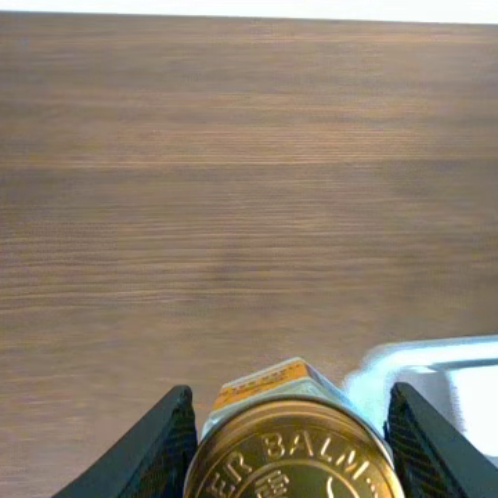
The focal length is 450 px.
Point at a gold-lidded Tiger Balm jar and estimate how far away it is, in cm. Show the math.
Pixel: (292, 448)
Edge pixels: (199, 447), (385, 447)
Size in pixels = 385 - 199 = 186 px
True size ≈ 3.3 cm
Distance from the camera = focal length · true size / size in pixels = 450 · 3.3 / 186 = 8.0 cm
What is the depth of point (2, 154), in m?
0.330
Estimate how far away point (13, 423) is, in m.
0.278
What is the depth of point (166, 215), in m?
0.332
